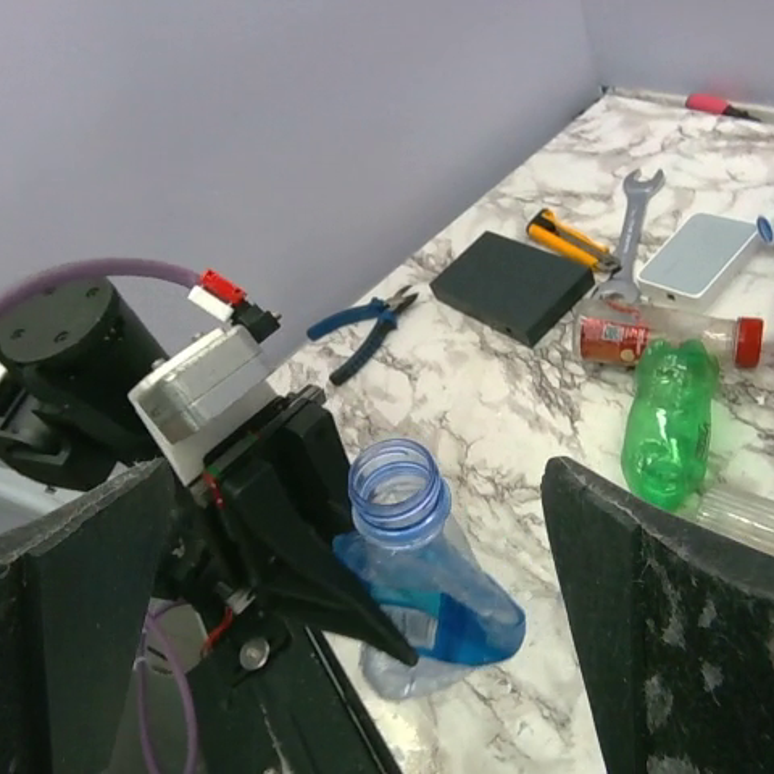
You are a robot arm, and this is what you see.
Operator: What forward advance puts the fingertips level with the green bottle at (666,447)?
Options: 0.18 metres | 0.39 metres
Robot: 0.18 metres
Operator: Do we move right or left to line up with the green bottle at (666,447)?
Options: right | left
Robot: right
